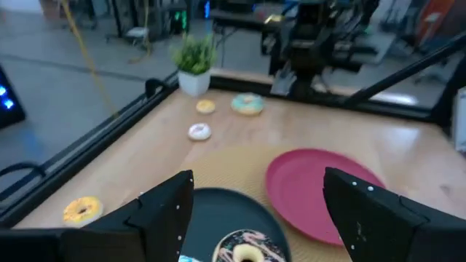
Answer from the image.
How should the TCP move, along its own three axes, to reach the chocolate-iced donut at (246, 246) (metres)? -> Right by 0.003 metres; down by 0.163 metres; forward by 0.118 metres
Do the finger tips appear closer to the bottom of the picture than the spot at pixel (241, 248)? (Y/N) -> N
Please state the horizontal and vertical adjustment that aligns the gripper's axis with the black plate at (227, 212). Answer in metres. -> Left by 0.022 metres; down by 0.169 metres
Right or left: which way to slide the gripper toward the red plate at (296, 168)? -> Right
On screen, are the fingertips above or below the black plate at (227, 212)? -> Above
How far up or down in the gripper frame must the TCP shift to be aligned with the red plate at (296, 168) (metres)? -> Down by 0.153 metres
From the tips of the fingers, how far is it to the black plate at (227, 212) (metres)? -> 0.253 metres
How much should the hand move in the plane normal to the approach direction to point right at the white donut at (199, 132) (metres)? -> Left by 0.087 metres; down by 0.116 metres
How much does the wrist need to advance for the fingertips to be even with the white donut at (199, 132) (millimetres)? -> 385 millimetres
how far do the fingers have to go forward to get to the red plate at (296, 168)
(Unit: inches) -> 11.4 inches
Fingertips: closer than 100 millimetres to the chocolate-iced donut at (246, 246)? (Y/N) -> N
